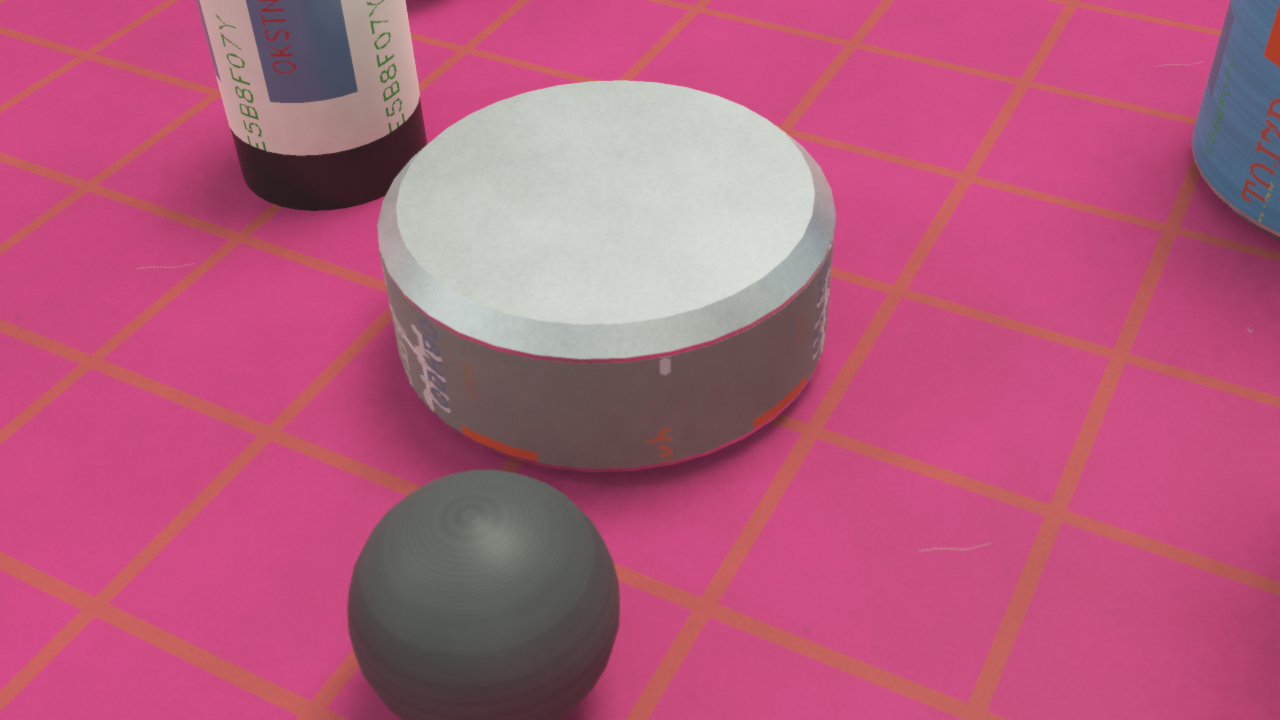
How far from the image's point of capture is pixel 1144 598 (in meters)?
0.23

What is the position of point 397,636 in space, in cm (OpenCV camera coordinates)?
(-3.3, 3.7, 18.7)

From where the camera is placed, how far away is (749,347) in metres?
0.24

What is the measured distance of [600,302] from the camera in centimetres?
23.1

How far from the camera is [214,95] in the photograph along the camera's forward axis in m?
0.35

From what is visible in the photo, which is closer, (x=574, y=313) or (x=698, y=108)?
(x=574, y=313)

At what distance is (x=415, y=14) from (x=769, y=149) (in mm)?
155

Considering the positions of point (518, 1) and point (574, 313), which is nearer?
point (574, 313)

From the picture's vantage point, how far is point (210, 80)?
0.36 m

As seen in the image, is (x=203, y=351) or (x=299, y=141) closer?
(x=203, y=351)

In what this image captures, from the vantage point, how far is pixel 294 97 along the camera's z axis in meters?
0.29

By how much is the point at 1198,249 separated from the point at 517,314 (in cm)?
15.4

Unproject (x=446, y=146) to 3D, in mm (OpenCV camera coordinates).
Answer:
(-37, -41, 268)

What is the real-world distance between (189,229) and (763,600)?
0.529 ft

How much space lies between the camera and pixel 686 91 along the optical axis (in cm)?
28.0

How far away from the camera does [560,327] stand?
228 mm

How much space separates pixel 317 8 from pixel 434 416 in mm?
88
